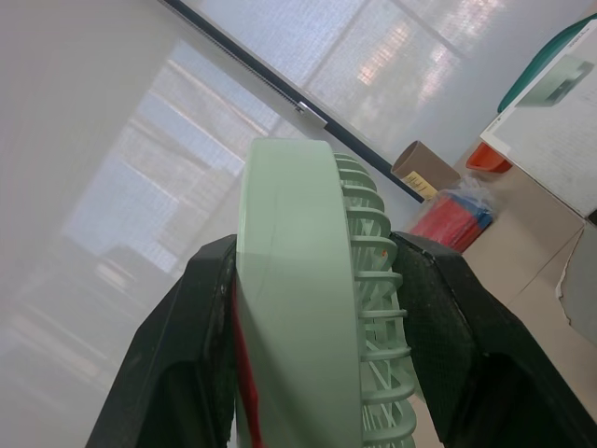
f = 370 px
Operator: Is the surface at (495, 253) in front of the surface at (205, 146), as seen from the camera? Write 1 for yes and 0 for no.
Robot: 1
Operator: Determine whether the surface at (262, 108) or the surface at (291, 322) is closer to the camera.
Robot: The surface at (262, 108) and the surface at (291, 322) differ in depth, and the closer of them is the surface at (291, 322).
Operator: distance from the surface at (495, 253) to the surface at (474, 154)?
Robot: The Euclidean distance from the surface at (495, 253) to the surface at (474, 154) measures 0.241 m.
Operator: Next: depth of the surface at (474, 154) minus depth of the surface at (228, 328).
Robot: The camera's distance to the surface at (474, 154) is greater than its distance to the surface at (228, 328) by 0.518 m.
